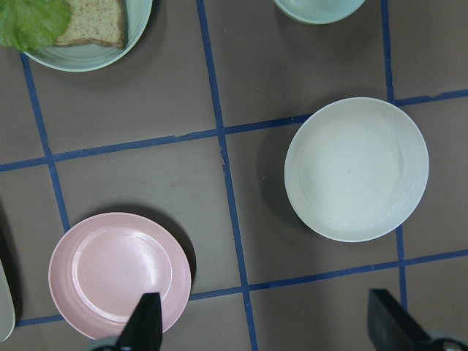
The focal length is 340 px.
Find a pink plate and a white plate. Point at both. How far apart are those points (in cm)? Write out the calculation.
Pink plate: at (114, 257), depth ≈ 50.1 cm
White plate: at (356, 166), depth ≈ 48.7 cm
Gap in the image plane ≈ 37.7 cm
Depth gap = 50.1 - 48.7 = 1.4 cm
Distance = sqrt(gap in the image plane^2 + depth gap^2) = sqrt(37.7^2 + 1.4^2) = 37.7 cm
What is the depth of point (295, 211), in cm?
50.2
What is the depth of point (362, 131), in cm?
47.6
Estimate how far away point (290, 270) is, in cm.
51.7
